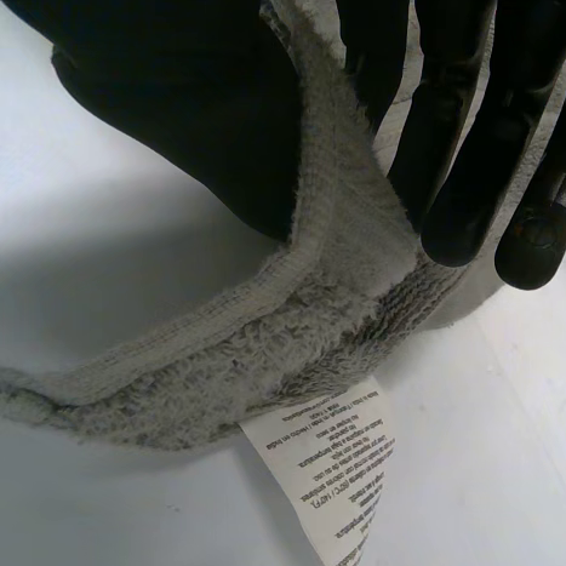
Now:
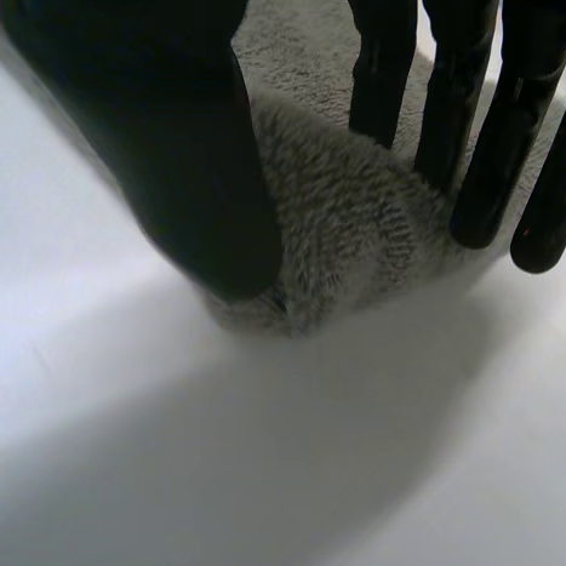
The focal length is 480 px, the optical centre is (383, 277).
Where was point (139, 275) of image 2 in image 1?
[96, 187]
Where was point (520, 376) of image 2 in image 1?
[429, 350]
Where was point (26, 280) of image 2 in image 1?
out of view
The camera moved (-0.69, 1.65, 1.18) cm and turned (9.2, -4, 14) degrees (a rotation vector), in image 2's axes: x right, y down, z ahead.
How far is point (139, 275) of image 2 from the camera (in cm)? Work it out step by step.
Same point in image 1: (96, 187)
Lens distortion: small
Without the rotation = (96, 187) rotated by (-9.2, 4, -14) degrees = (138, 331)
Disparity in y = 331 − 275 = 56 px
Pixels from centre = 331 − 277 = 54 px
Depth = (focal length × move down − pixels from centre × move ahead) / disparity = (480 × 1.65 − 54 × 1.18) / 56 = (792 − 63.72) / 56 = 728.28 / 56 = 13.0 cm
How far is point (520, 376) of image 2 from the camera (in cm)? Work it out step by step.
Same point in image 1: (429, 350)
Lens distortion: small
Without the rotation = (429, 350) rotated by (-9.2, 4, -14) degrees = (492, 414)
Disparity in y = 414 − 376 = 38 px
Pixels from centre = 414 − 277 = 137 px
Depth = (focal length × move down − pixels from centre × move ahead) / disparity = (480 × 1.65 − 137 × 1.18) / 38 = (792 − 161.66) / 38 = 630.34 / 38 = 16.6 cm
